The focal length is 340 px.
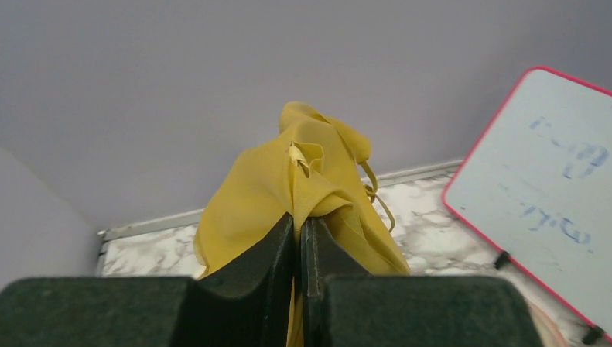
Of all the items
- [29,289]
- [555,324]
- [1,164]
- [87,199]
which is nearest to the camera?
[29,289]

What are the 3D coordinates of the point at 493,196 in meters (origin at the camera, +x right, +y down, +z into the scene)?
(0.342, 0.042, 0.599)

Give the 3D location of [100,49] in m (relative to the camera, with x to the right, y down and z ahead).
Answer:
(-0.287, -0.174, 0.475)

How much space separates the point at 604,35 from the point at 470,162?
0.328 m

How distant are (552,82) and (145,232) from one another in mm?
827

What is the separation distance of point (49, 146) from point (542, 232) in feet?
2.750

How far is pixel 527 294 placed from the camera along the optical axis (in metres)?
0.550

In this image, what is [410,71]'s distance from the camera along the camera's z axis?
1.911 feet

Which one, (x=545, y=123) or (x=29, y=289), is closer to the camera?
(x=29, y=289)

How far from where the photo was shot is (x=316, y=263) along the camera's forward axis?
3.36 inches

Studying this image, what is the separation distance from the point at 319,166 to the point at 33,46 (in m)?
0.511

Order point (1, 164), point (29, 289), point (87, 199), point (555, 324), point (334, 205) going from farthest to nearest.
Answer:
point (87, 199)
point (1, 164)
point (555, 324)
point (334, 205)
point (29, 289)

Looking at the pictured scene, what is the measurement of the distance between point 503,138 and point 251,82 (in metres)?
0.454

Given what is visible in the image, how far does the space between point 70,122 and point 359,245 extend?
0.584 m

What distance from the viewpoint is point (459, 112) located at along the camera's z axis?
0.671m

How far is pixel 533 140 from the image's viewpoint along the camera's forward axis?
55.2 centimetres

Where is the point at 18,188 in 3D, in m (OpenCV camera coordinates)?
(-0.484, 0.026, 0.575)

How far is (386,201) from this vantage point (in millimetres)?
713

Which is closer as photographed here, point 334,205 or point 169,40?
point 334,205

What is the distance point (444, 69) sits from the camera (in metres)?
0.590

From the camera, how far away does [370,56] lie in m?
0.550

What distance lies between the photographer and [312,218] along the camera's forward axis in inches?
5.06

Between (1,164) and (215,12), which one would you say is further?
(1,164)
